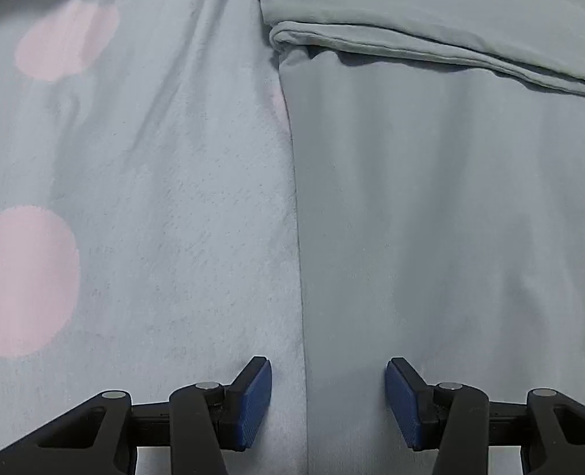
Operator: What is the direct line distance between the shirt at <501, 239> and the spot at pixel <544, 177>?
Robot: Around 5.3cm, point to point.
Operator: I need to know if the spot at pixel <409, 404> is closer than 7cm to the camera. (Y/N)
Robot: N
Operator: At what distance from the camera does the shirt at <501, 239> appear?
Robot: Its depth is about 18.4cm.
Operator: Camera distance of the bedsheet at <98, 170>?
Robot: Around 18.6cm.
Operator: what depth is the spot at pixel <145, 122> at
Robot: 19.7cm, roughly.
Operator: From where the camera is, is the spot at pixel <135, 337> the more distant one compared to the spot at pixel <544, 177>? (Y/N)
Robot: N
